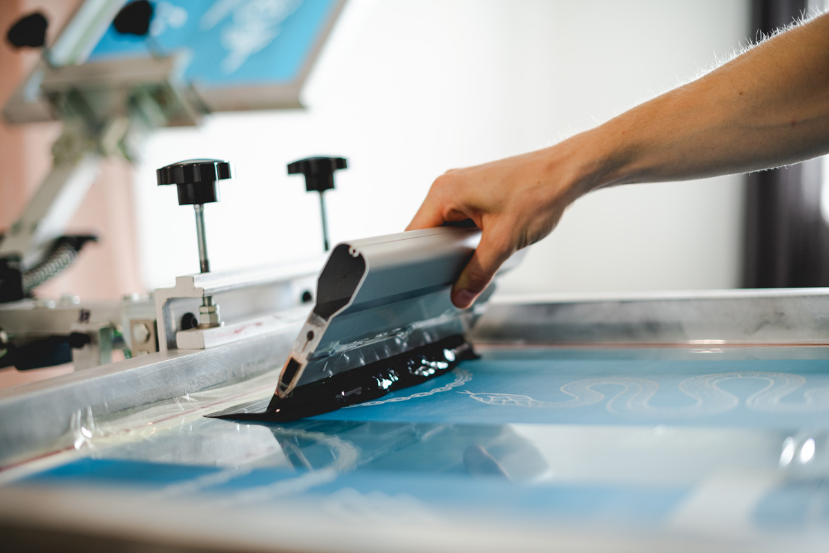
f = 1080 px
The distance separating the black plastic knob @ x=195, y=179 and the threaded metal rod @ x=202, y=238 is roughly 5.1 cm.
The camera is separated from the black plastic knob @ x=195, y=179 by 72.1 cm.
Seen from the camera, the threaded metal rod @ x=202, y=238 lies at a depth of 75.4 cm.
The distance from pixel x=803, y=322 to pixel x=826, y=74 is 18.8 cm.
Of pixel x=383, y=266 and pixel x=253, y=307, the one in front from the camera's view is pixel x=383, y=266.
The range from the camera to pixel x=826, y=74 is 72.4 cm.
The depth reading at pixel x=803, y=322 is 80.3 cm.
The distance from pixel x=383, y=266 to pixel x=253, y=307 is 18.5 cm.
